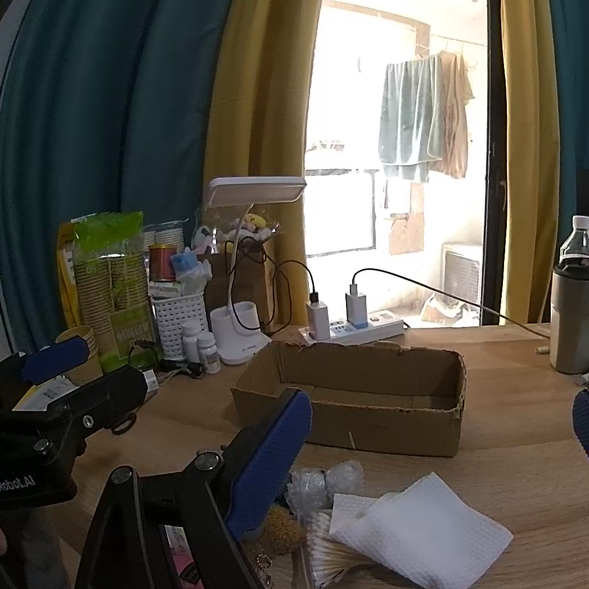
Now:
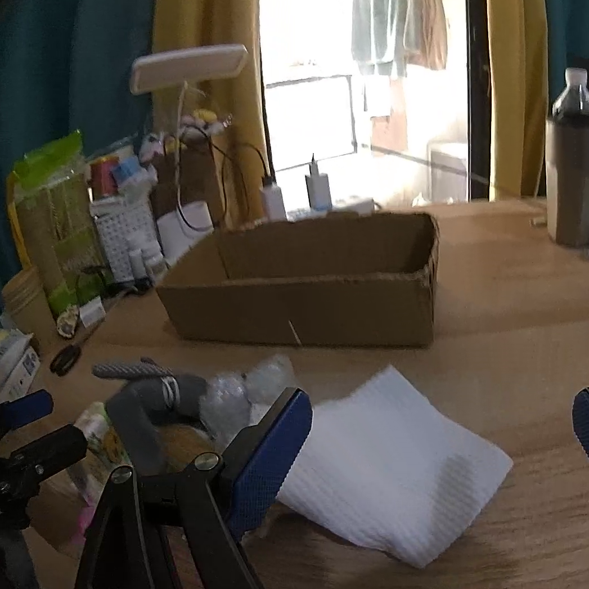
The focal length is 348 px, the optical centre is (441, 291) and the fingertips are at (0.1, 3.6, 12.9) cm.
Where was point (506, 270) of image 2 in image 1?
[513, 395]
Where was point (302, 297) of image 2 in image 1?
[361, 417]
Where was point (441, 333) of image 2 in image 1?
[463, 448]
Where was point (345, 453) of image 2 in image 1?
[401, 526]
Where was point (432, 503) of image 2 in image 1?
[459, 559]
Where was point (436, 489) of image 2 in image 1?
[462, 551]
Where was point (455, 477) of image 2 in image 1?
[474, 544]
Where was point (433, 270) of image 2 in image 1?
[462, 405]
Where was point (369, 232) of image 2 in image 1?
[408, 363]
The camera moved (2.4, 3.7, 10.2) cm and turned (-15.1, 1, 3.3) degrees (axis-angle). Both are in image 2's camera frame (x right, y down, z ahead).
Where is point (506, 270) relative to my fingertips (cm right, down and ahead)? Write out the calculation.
In image 1: (513, 395)
Lens distortion: too large to triangulate
Estimated depth ≈ 37.1 cm
Right of the camera = (x − centre x) × depth ÷ focal length = (506 − 441) × 37.1 ÷ 348 = 6.9 cm
Down from the camera = (y − centre y) × depth ÷ focal length = (270 − 291) × 37.1 ÷ 348 = -2.2 cm
Offset = (right, down, depth) − fingertips = (6.9, -2.2, 37.1) − (0.1, 3.6, 12.9) = (6.8, -5.8, 24.2) cm
Would closing now pinch that exact spot? no
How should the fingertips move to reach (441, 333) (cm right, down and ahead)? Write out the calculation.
In image 1: (463, 448)
Lens distortion: too large to triangulate
Estimated depth ≈ 28.6 cm
Right of the camera = (x − centre x) × depth ÷ focal length = (441 − 441) × 28.6 ÷ 348 = 0.0 cm
Down from the camera = (y − centre y) × depth ÷ focal length = (333 − 291) × 28.6 ÷ 348 = 3.5 cm
Offset = (right, down, depth) − fingertips = (0.0, 3.5, 28.6) − (0.1, 3.6, 12.9) = (-0.1, -0.1, 15.7) cm
Would closing now pinch that exact spot? no
